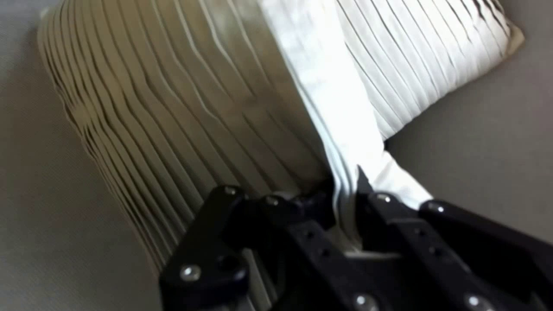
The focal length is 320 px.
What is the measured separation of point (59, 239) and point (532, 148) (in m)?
0.52

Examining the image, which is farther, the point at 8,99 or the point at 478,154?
the point at 478,154

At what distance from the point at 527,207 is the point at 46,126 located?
0.53 metres

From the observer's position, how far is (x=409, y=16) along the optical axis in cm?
29.1

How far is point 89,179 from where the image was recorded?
348mm

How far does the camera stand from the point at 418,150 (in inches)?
17.38

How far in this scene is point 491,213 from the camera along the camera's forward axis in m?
0.38

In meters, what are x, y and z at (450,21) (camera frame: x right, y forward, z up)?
(0.166, 0.306, 0.130)

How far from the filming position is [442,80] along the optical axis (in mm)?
328

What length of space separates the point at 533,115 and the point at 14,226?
0.55 m

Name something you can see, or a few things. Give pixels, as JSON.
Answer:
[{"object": "striped pillow", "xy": [185, 107]}]

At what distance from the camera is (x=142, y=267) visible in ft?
1.24

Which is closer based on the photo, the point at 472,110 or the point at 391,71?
the point at 391,71

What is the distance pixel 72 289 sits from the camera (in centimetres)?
34.8

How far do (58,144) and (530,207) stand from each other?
0.52m

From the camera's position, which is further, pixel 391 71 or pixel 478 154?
pixel 478 154

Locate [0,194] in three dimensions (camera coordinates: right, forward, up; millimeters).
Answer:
(-281, 321, -39)

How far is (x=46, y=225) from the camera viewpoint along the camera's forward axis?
1.103ft
